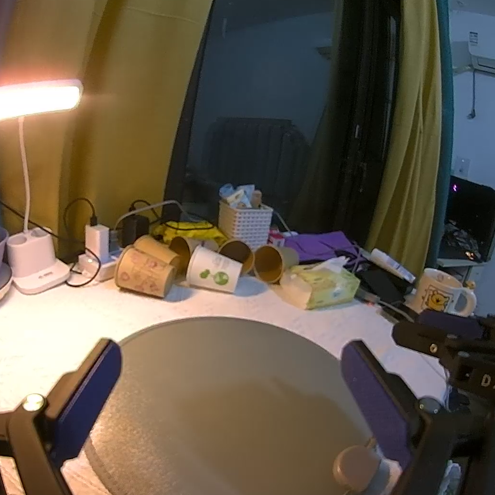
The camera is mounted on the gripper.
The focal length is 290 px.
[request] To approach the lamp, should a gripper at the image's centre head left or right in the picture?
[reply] left
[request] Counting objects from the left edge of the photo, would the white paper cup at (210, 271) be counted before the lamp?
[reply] no
